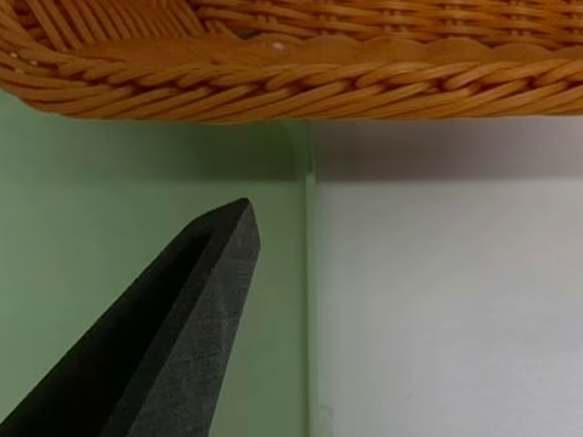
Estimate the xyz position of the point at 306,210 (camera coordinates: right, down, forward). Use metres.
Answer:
(0.007, -0.003, 0.308)

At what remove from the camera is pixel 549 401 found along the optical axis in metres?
0.28

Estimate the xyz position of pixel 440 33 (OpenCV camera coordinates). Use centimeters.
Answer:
(5.5, -6.8, 28.9)

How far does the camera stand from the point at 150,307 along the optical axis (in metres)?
0.10

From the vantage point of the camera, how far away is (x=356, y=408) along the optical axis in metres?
0.30

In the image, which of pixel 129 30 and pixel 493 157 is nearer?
pixel 129 30

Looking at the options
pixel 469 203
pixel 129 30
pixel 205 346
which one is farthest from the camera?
pixel 469 203

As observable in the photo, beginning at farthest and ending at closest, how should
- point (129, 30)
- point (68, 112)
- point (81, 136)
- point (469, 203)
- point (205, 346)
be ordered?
point (81, 136) → point (469, 203) → point (129, 30) → point (68, 112) → point (205, 346)

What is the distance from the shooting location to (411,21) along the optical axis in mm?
290

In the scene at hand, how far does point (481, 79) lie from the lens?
0.687 ft

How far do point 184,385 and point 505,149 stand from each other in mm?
228

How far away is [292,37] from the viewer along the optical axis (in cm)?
29.6

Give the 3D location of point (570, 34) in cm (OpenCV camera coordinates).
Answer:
(10.2, -6.9, 28.1)

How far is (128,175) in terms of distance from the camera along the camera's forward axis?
32.2cm

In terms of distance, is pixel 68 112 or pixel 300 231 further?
pixel 300 231

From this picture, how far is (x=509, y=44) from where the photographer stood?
280mm

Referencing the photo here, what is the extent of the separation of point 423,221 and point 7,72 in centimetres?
14.5

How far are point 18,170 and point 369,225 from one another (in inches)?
5.23

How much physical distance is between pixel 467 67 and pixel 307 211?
0.11 meters

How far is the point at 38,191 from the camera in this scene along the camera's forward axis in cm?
32.7

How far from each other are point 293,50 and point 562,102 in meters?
0.09

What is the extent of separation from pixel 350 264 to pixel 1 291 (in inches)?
5.09

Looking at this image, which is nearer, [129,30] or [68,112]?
[68,112]
